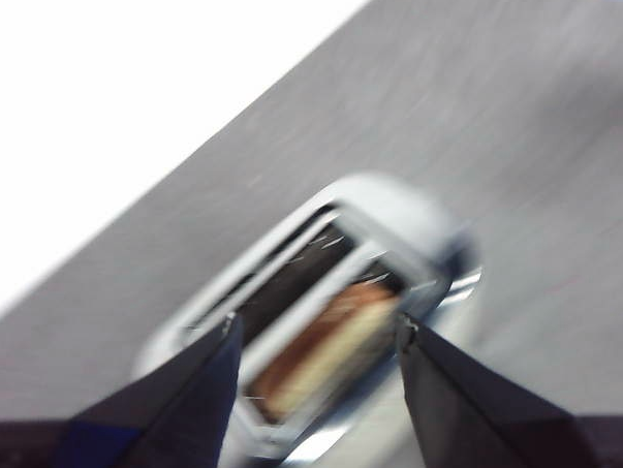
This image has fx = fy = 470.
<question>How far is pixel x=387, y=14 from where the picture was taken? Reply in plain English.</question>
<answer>The depth of pixel x=387, y=14 is 31.0 inches.</answer>
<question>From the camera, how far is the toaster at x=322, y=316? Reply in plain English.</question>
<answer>Measured from the camera, the toaster at x=322, y=316 is 10.8 inches away.</answer>
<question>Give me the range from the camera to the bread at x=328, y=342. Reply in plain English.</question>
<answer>From where the picture was taken, the bread at x=328, y=342 is about 10.6 inches away.</answer>
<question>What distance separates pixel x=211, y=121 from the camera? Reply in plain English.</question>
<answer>Measured from the camera, pixel x=211, y=121 is 28.5 inches away.</answer>
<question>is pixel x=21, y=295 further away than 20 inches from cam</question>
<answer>Yep</answer>
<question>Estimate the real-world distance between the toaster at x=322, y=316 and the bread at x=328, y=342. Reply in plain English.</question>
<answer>Measured in 3D, the distance from the toaster at x=322, y=316 to the bread at x=328, y=342 is 0.6 inches.</answer>
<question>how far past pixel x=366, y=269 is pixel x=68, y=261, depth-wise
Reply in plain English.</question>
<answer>Subtracting the depth of pixel x=366, y=269 from that of pixel x=68, y=261 gives 12.8 inches.</answer>
